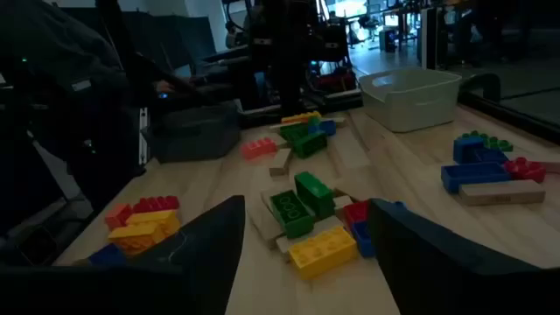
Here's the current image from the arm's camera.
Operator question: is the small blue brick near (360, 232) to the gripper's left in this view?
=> No
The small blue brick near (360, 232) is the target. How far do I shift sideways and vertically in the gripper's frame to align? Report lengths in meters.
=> 0.070 meters right, 0.118 meters down
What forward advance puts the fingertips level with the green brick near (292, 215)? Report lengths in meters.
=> 0.177 meters
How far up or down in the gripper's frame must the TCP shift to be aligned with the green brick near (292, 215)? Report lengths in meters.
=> 0.113 meters down
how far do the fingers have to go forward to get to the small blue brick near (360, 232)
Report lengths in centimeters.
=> 15.2 centimeters
